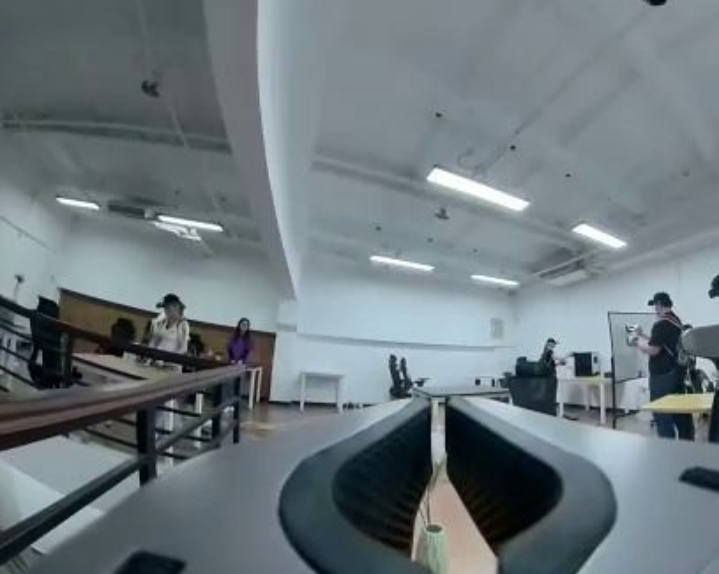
Is the distance from the camera to point (580, 189) smaller than the distance from the camera to point (576, 336)? (Y/N)
Y
Guess how far point (566, 71) is from the lens. [m] Digits only.
1.61
Need depth of point (461, 297) from the camera. [m] Digits only.
6.60
